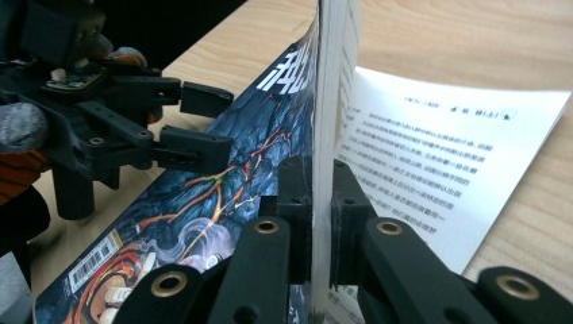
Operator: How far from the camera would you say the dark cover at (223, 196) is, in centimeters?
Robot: 17.7 cm.
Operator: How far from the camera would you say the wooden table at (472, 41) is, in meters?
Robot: 0.181 m.
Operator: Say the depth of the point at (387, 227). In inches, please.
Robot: 2.9 in.
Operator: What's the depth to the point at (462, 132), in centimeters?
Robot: 14.6 cm.
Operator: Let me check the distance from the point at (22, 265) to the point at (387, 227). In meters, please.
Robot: 0.307 m.
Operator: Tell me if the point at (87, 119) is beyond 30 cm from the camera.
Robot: No.
